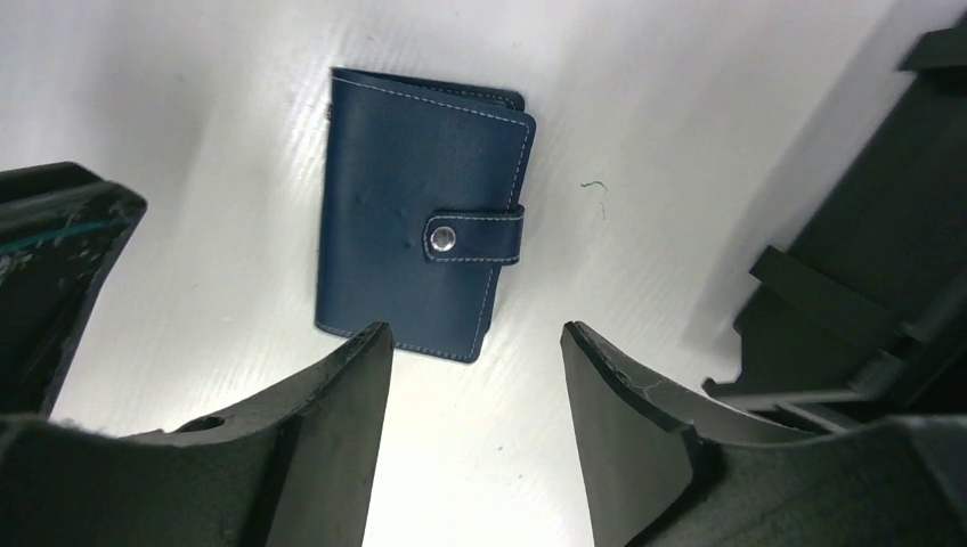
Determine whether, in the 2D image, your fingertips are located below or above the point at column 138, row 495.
The fingertips appear above the point at column 138, row 495 in the 2D image.
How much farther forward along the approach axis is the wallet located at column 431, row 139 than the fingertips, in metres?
0.075 m more.
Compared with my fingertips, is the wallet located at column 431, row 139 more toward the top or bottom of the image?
The wallet located at column 431, row 139 is closer to the top edge than the fingertips.
